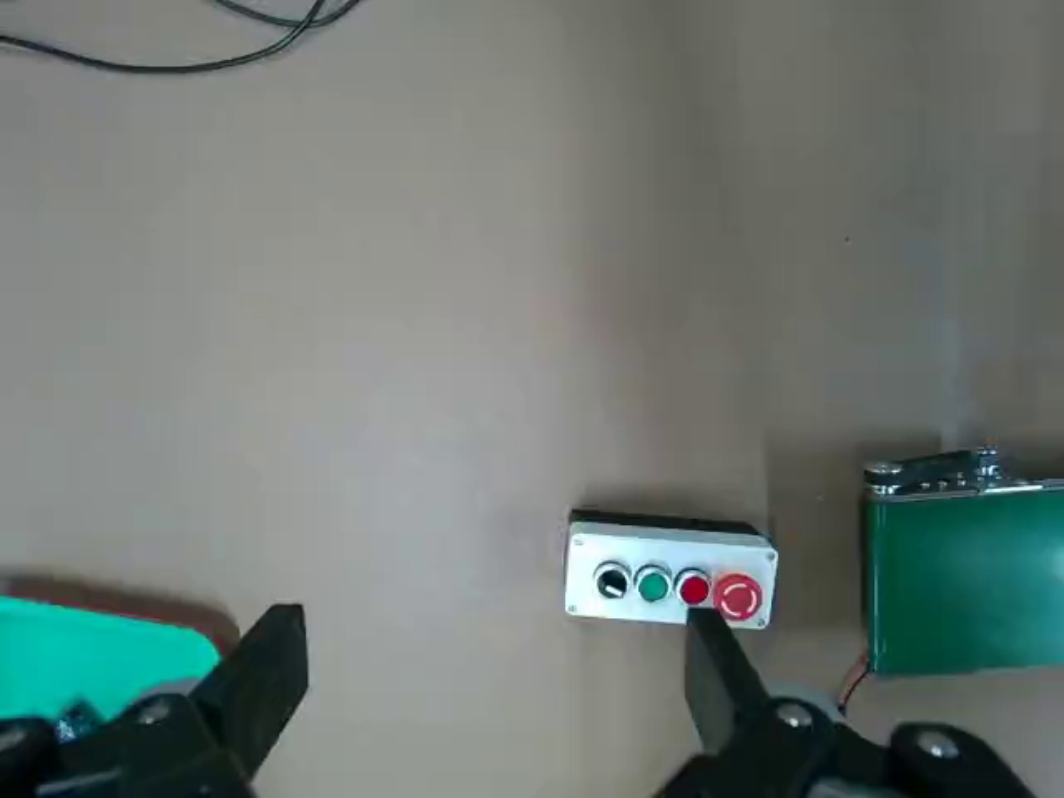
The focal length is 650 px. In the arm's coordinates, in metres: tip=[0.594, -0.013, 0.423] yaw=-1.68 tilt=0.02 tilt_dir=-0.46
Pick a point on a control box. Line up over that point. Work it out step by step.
Control box: pixel (670, 577)
Spot straight below the gripper: (530, 413)
Error right in the picture ≈ 0.114 m
Error up in the picture ≈ -0.126 m
Picture right, in the arm's axes = (cos(yaw), sin(yaw)) = (cos(-1.68), sin(-1.68)) = (-0.109, -0.994)
Picture up, in the arm's axes = (-sin(yaw), cos(yaw)) = (0.994, -0.109)
Move = error right × picture right + error up × picture up = 0.114 × (-0.109, -0.994) + (-0.126) × (0.994, -0.109) = (-0.138, -0.100) m
Goal = tip + move = (0.594, -0.013) + (-0.138, -0.100) = (0.456, -0.113) m
Length of the move = √((-0.138)² + (-0.100)²) = 0.170 m
Lined up to begin with (within 0.02 m)? 0.170 ≥ 0.02, so no
